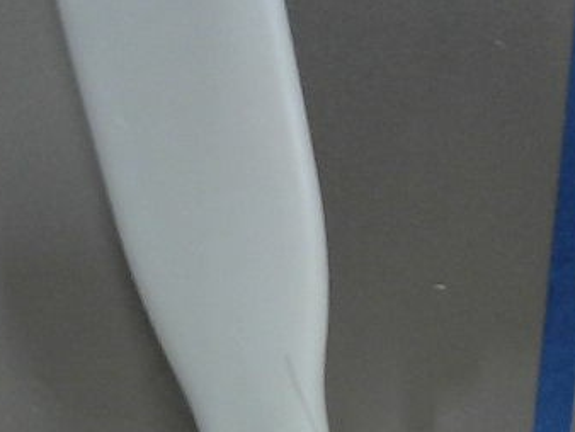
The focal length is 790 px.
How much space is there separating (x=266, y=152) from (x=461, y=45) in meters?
0.057

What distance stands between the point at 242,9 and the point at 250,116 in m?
0.023

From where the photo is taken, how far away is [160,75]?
17.1cm

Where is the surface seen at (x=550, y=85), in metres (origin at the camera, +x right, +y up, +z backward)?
(0.064, 0.032, -0.195)

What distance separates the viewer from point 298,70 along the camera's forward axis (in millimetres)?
192

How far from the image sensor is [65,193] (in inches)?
7.60

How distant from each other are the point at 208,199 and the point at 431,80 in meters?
0.064

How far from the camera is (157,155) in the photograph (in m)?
0.173

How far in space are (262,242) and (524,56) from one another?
80mm

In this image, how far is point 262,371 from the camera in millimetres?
176

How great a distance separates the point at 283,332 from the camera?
0.176 m

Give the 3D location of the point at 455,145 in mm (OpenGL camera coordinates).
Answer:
(41, 17, -196)

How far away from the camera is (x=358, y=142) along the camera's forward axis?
7.67 inches

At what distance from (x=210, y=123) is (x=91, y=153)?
0.038 meters

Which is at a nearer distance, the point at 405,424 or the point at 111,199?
the point at 111,199

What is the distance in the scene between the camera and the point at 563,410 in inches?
8.00

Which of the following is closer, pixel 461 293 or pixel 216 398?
pixel 216 398

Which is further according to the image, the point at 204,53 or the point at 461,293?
the point at 461,293

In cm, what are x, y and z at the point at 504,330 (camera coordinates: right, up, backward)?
(5.5, -2.9, -20.1)

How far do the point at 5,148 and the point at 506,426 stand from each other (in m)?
0.145

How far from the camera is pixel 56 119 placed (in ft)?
0.628
